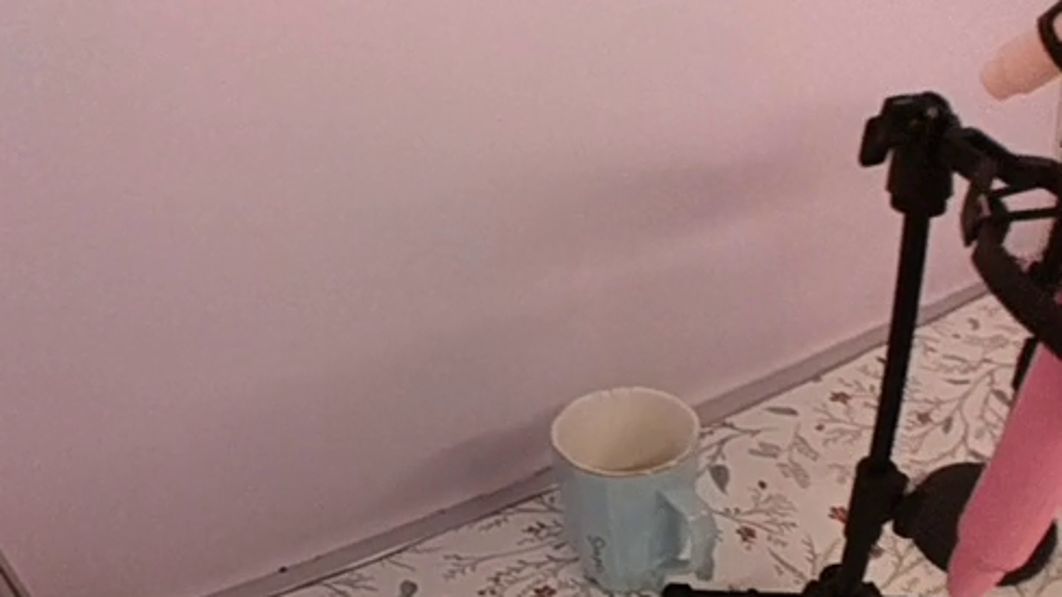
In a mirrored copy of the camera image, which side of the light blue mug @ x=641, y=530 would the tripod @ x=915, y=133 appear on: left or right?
left

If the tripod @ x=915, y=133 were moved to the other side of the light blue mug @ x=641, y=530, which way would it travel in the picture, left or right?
left

